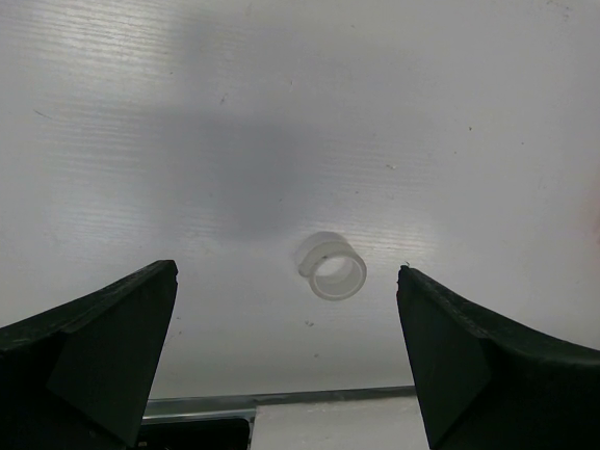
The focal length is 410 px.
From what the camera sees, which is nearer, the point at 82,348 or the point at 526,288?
the point at 82,348

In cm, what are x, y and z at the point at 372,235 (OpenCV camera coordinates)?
(6.4, 0.9, 36.0)

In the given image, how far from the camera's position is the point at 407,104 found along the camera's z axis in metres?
0.322

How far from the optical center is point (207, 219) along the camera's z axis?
318 millimetres

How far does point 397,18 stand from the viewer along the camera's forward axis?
29.5 cm

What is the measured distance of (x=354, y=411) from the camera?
0.435 metres

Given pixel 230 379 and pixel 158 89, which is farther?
pixel 230 379

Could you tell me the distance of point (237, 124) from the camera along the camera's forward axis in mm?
296

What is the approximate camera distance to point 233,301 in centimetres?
35.2

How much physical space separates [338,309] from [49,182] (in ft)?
0.844

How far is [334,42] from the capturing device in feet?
0.954

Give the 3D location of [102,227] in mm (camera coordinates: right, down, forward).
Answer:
(-146, 2, 300)

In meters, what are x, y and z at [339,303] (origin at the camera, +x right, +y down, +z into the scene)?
(0.037, 0.074, 0.381)

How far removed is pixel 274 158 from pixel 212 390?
0.228 meters

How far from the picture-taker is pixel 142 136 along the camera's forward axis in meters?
0.284

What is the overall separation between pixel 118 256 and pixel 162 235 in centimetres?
3.7

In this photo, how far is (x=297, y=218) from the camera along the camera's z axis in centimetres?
33.7

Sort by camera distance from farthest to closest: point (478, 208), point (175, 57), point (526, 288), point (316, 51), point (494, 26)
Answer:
1. point (526, 288)
2. point (478, 208)
3. point (494, 26)
4. point (316, 51)
5. point (175, 57)

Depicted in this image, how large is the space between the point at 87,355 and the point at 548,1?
0.390 m

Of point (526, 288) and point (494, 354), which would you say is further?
point (526, 288)

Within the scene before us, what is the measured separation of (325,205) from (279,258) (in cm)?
6.0

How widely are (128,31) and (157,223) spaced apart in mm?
133

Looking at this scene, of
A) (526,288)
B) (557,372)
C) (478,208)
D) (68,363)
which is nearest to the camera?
(557,372)
